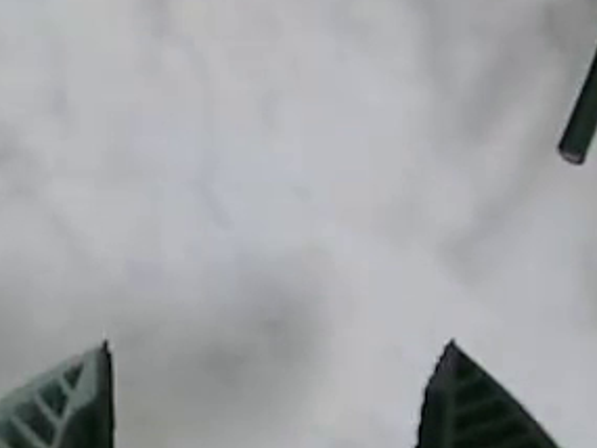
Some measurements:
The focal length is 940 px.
> What's the distance between the point at (74, 421) and the point at (528, 82)? I need it in metres. Number only.
0.084
> What's the distance between the point at (581, 116) and the point at (461, 57)? I need it in metres. Number only.
0.019
> What's the distance between the point at (116, 252) and the point at (396, 122)? I need it in metres. Number only.
0.050
> How far into the scene is the point at (74, 421), counting from the camera? I need it in metres. Number only.
0.106
> Say the depth of the point at (47, 250). I need it in metres. Number only.
0.155
> I'm checking: the point at (461, 57) further than 0.3 m from the camera?
No
> does the camera sit more than 0.087 m from the point at (581, 116)
Yes
> How far from the camera would you say the point at (396, 122) is? I need it in metres. Number only.
0.149
